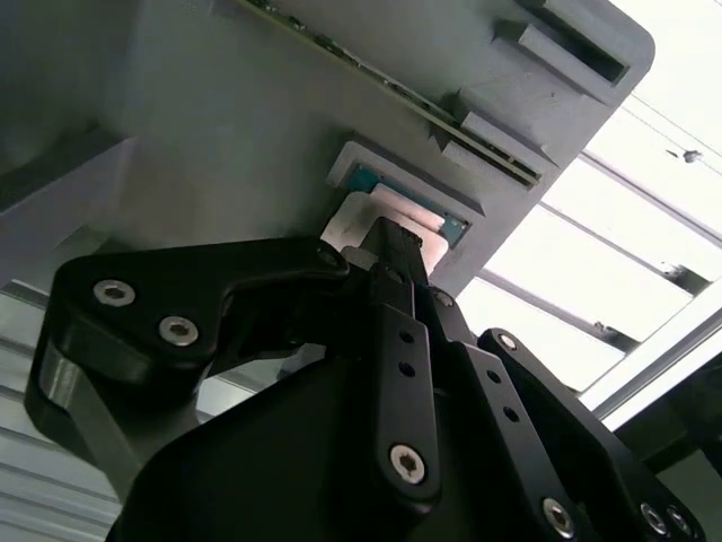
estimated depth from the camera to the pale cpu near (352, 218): 160mm
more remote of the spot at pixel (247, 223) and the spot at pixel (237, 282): The spot at pixel (247, 223)
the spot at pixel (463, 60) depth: 144mm
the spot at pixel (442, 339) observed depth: 111mm
